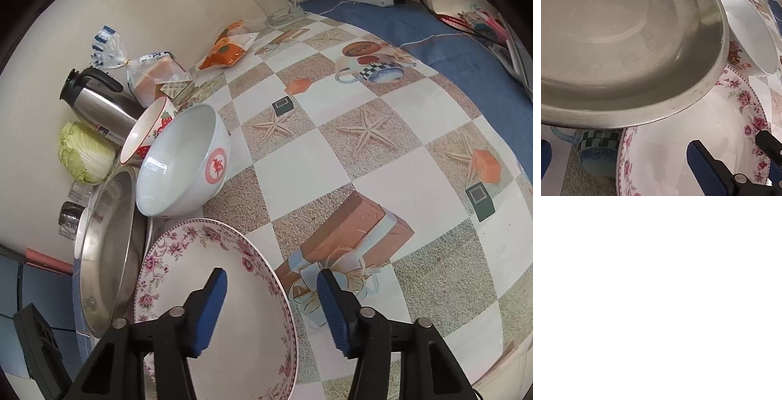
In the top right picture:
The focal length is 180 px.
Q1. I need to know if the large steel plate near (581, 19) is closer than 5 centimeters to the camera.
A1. nope

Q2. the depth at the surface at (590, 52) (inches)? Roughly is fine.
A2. 4 inches

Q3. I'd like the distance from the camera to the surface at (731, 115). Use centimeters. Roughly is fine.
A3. 18 centimeters

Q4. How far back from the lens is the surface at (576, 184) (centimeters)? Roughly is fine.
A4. 10 centimeters

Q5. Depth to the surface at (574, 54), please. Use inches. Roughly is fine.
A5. 4 inches

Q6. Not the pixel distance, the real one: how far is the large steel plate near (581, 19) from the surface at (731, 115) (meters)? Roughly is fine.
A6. 0.17 meters

